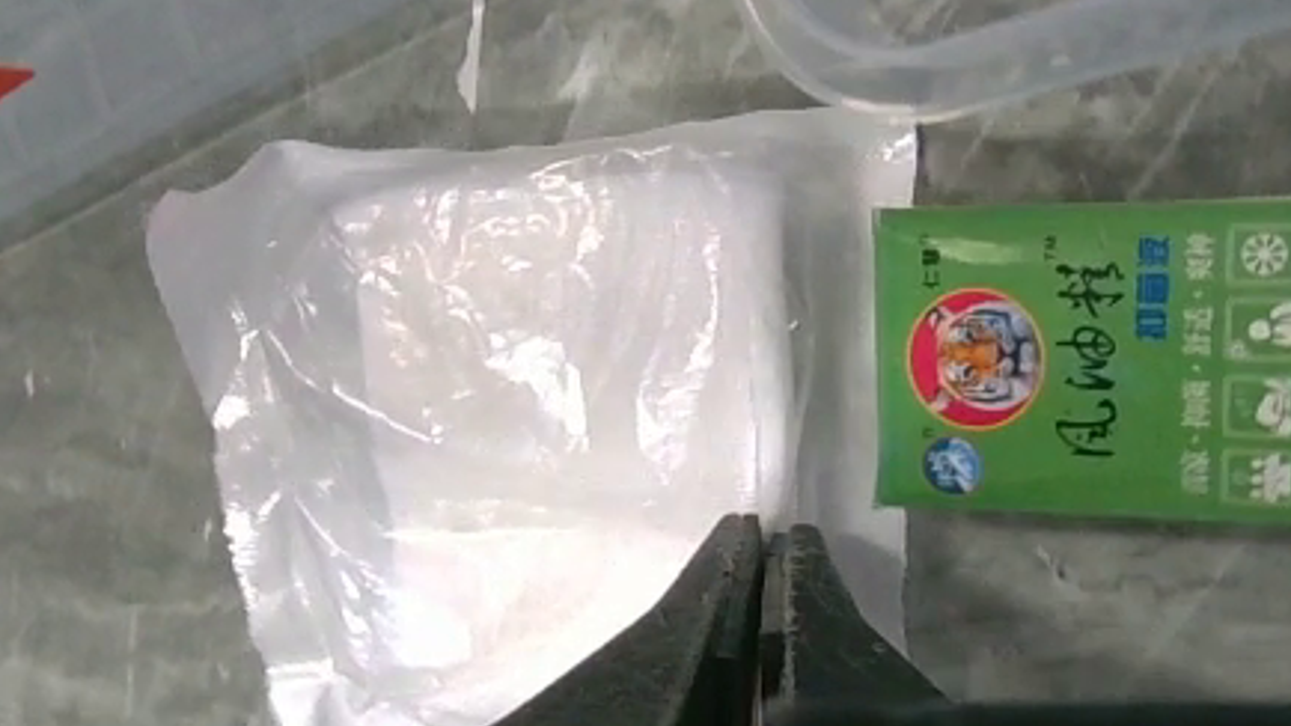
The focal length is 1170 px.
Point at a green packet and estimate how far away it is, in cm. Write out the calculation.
Location: (1188, 361)
Edge pixels: (1185, 203), (1185, 519)
Size in pixels = 519 − 203 = 316 px
True size ≈ 3.1 cm
Distance from the camera = focal length × true size ÷ size in pixels = 1170 × 3.1 ÷ 316 = 11.5 cm
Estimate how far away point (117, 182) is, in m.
0.195
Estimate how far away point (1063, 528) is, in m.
0.147
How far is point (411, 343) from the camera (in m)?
0.167
